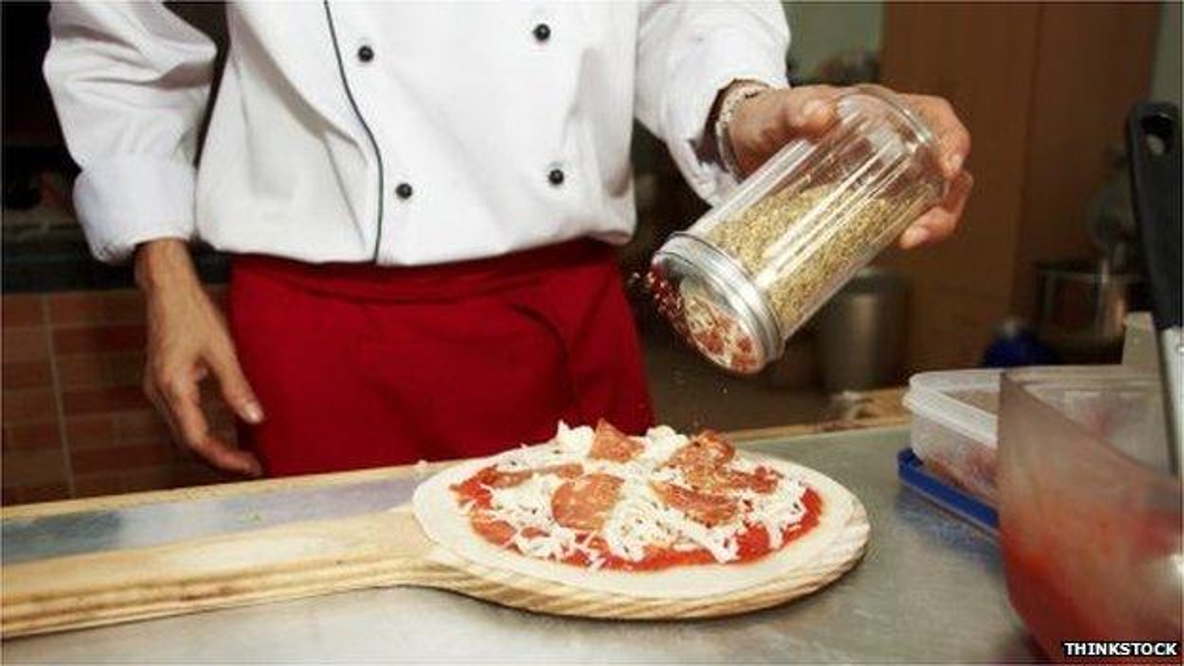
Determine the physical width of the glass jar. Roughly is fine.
Roughly 3 in.
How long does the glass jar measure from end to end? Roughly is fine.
Roughly 7 in.
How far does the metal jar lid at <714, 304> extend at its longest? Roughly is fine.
Roughly 3 in.
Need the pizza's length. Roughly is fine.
Roughly 9 in.
